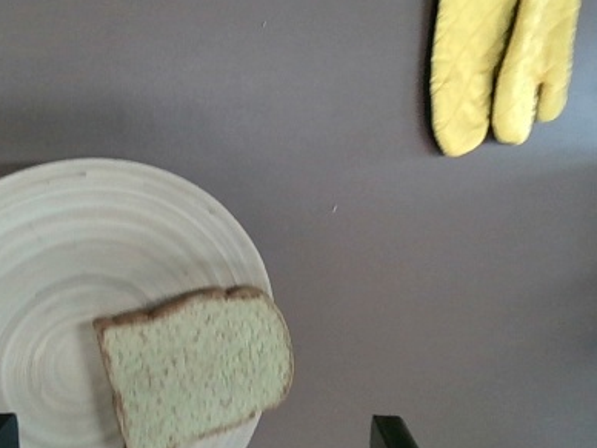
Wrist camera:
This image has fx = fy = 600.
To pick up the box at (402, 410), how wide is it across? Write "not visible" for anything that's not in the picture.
not visible
At which pixel can you see the toast, and how far away, in centimeters? Write "not visible" for anything that's not in the picture.
(197, 371), 45.6 cm
